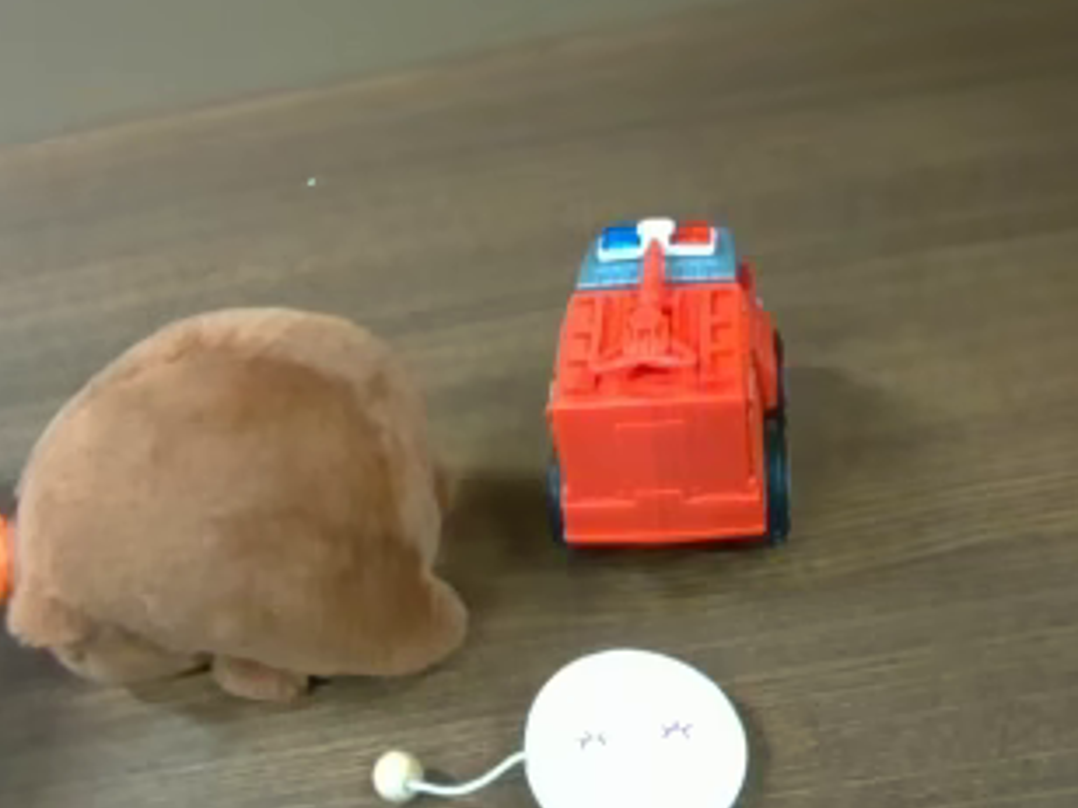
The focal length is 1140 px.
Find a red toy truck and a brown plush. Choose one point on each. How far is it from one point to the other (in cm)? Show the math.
Red toy truck: at (670, 463), depth ~ 27.1 cm
Brown plush: at (236, 484), depth ~ 25.4 cm
Difference across the image ~ 9.8 cm
Depth difference = 27.1 - 25.4 = 1.7 cm
Distance = sqrt(difference across the image**2 + depth difference**2) = sqrt(9.8**2 + 1.7**2) = 9.9 cm
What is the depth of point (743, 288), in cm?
28.9
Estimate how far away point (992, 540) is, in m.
0.31
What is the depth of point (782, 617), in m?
0.30
